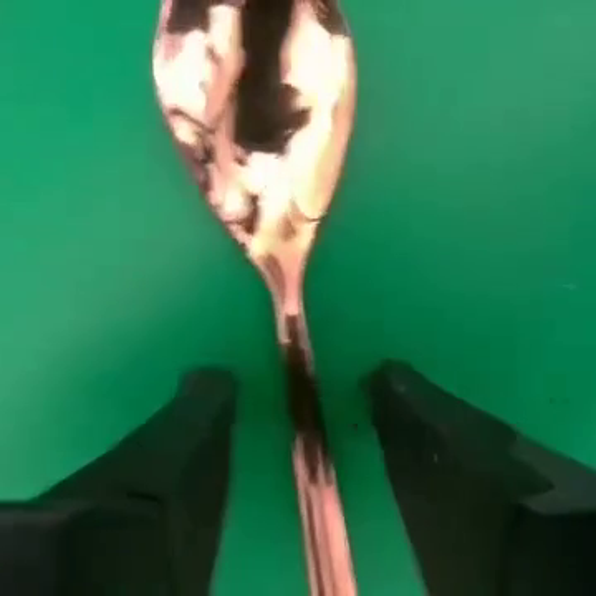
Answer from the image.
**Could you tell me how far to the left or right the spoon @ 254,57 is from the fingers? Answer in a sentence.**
The horizontal offset in the image from the tool tip to the spoon @ 254,57 is 0.010 m left.

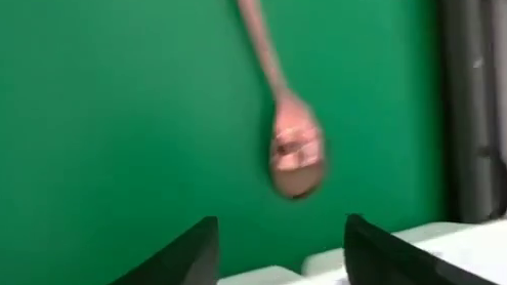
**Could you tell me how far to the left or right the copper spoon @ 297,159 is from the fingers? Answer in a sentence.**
The horizontal offset in the image from the tool tip to the copper spoon @ 297,159 is 0.019 m right.

